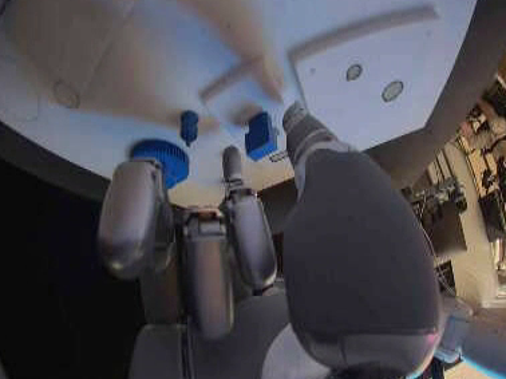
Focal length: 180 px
<question>the small blue block how wide</question>
<answer>2.4 cm</answer>
<question>Distance, the smaller blue peg to the small blue block?
[A] 10.7 cm
[B] 5.7 cm</question>
<answer>B</answer>
<question>At what distance from the camera does the smaller blue peg appear?
[A] 12.4 cm
[B] 8.5 cm</question>
<answer>A</answer>
